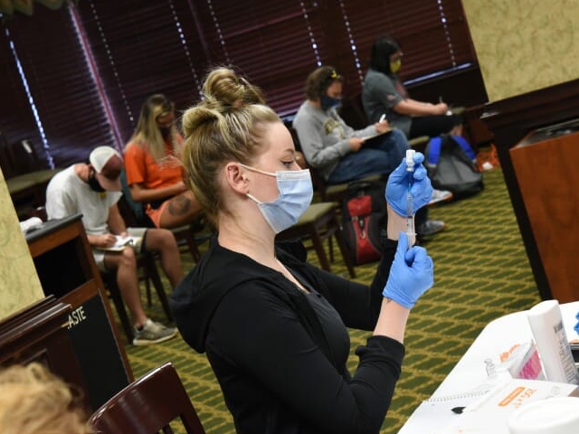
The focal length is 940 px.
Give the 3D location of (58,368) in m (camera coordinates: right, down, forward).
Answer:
(-0.80, 0.53, 3.28)

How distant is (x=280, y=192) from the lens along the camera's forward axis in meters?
2.07

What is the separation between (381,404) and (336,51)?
8.11 meters

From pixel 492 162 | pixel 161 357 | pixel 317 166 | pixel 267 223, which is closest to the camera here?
pixel 267 223

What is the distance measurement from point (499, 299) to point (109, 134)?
6.25 m

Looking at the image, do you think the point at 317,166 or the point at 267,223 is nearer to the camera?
the point at 267,223

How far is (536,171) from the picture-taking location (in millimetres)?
3722

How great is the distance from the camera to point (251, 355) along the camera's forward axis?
1766 millimetres

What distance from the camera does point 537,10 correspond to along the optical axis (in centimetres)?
391

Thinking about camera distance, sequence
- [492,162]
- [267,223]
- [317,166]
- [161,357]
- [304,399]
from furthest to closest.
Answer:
1. [492,162]
2. [317,166]
3. [161,357]
4. [267,223]
5. [304,399]

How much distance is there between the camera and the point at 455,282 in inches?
204

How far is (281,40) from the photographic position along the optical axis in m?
9.78

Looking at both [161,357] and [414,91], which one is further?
[414,91]

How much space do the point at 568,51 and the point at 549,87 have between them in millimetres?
165

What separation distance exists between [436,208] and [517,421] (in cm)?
624

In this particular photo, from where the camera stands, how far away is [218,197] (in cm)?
207

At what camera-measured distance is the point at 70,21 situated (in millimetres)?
9671

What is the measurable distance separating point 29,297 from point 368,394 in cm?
186

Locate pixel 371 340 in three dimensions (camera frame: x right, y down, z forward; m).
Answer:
(0.17, 0.25, 1.90)

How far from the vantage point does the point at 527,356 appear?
1568 mm

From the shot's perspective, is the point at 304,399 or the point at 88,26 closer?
the point at 304,399

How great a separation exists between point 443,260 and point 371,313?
3.53m

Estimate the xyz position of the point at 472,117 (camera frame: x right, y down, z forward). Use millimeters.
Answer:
(1794, -970, 9208)
